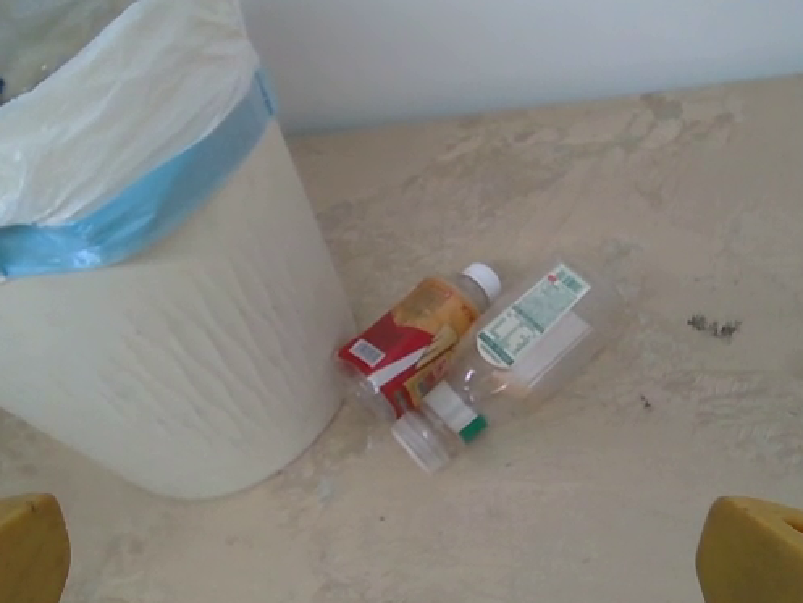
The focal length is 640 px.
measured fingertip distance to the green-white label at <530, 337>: 30.4 centimeters
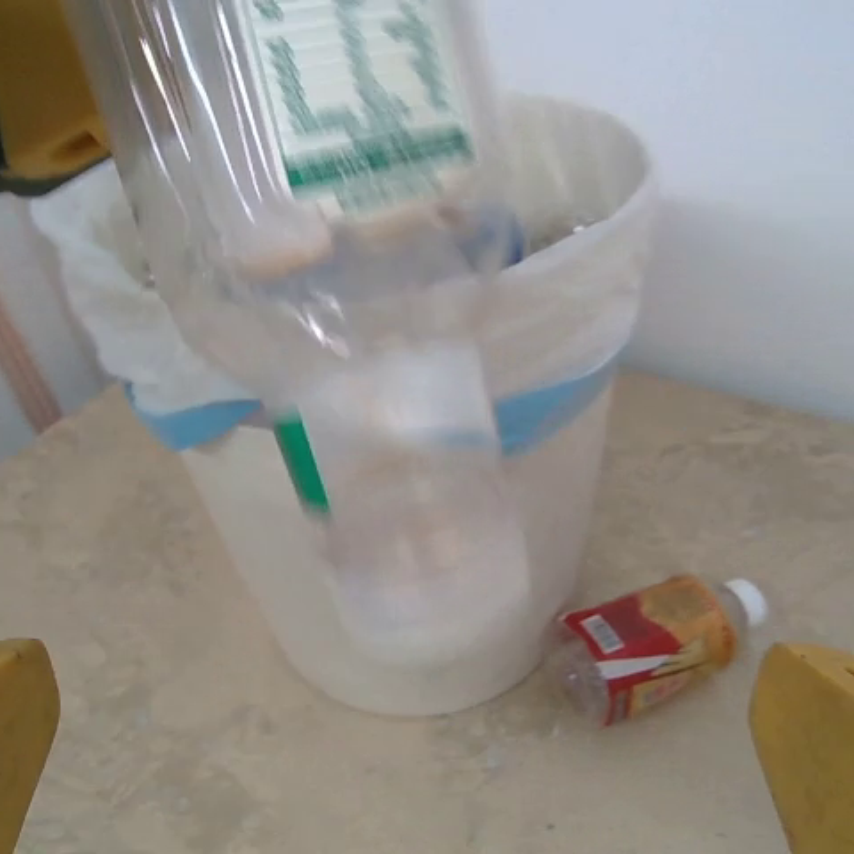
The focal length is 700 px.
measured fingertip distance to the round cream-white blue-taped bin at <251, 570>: 28.8 centimeters
